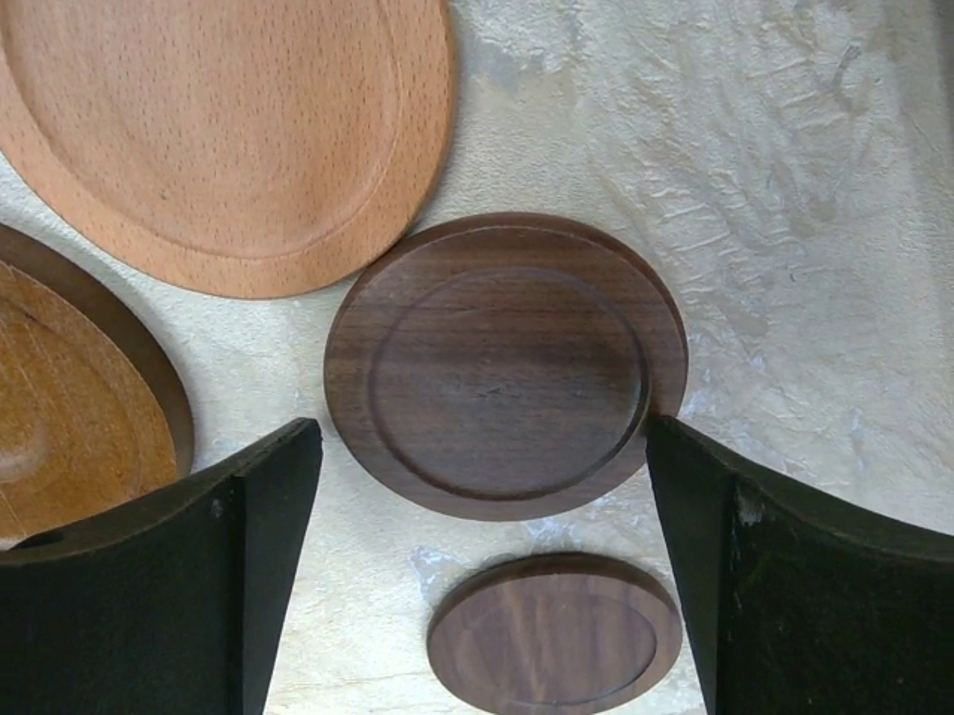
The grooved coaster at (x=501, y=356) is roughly 9cm across.
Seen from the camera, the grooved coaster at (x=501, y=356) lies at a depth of 14cm.
